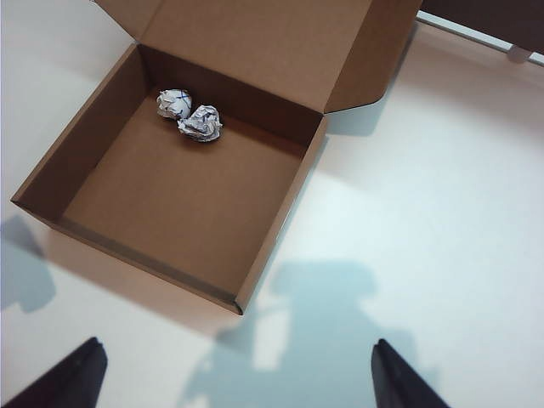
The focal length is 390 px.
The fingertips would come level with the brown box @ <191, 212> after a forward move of 252 mm.
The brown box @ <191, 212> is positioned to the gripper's left.
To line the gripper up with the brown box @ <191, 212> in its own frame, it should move 79 mm to the left and 122 mm down.
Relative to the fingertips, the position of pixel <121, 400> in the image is lower.
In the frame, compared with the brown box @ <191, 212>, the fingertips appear lower.
